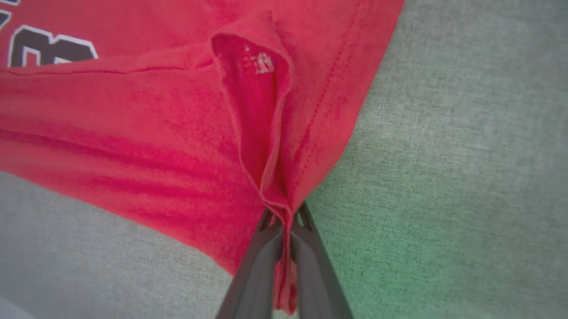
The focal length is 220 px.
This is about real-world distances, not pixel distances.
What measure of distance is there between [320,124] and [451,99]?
2.12 inches

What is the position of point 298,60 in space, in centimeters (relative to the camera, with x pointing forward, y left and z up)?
(9.5, -0.6, 5.0)

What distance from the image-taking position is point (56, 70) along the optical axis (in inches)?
4.70

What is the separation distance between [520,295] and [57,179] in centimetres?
24.6

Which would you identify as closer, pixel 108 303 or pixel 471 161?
pixel 471 161

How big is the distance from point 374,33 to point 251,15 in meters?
0.053

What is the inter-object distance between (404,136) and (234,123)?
0.073 metres

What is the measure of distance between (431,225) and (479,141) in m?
0.039

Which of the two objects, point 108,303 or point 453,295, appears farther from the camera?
point 108,303

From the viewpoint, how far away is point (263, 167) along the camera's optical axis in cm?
9.9

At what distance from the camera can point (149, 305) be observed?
0.131 metres

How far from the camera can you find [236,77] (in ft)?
0.317

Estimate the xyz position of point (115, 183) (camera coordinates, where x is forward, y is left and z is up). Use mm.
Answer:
(117, 92, -4)

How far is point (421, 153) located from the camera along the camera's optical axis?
92 mm

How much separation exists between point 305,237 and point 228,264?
5.6cm

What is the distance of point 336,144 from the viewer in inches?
3.72

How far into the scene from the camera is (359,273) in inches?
4.01

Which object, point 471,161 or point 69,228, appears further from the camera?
point 69,228

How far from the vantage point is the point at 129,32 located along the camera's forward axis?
11.1cm

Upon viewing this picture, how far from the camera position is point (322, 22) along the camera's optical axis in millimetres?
92

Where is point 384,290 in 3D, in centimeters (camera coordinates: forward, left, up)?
(10.1, -4.6, -5.3)
